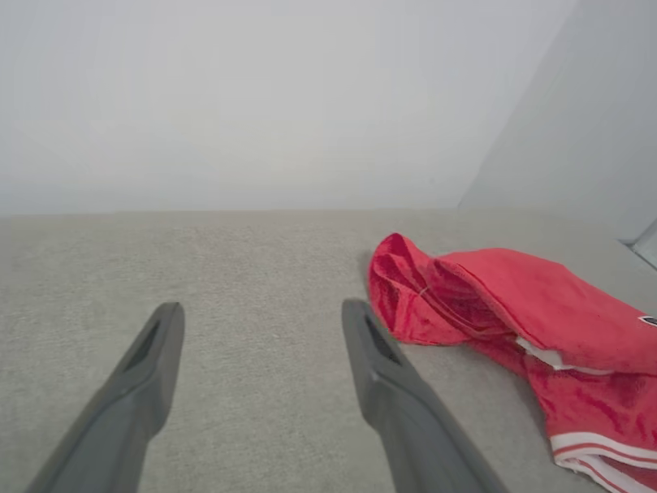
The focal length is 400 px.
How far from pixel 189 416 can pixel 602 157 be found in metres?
1.059

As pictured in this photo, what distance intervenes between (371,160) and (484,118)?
21.9 centimetres

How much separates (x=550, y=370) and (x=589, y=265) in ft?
0.992

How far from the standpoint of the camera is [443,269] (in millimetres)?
339

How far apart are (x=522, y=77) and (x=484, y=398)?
59.0 centimetres

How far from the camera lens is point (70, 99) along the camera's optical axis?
41.3cm

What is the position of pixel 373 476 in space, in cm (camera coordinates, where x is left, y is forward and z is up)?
(-2.7, 25.1, -14.3)

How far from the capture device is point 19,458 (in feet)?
0.621

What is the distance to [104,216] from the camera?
37.8cm

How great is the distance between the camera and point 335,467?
0.245 metres

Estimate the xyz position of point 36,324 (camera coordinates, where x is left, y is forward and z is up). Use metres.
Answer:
(0.205, 0.251, -0.056)

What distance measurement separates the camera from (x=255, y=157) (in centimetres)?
57.8

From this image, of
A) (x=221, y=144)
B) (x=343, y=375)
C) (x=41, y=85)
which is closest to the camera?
(x=343, y=375)

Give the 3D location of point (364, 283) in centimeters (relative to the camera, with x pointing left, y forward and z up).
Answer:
(-3.2, 38.4, -3.5)

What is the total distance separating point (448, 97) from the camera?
2.194 feet

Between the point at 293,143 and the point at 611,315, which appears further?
the point at 293,143

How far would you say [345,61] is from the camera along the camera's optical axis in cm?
54.5

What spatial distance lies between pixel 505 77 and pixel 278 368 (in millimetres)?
636

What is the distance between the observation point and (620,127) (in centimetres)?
92.9

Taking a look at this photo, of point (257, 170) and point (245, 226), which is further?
point (257, 170)

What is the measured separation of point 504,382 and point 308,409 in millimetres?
175

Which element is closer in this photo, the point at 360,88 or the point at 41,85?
the point at 41,85

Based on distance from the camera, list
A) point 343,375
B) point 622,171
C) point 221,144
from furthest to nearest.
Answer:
point 622,171 → point 221,144 → point 343,375
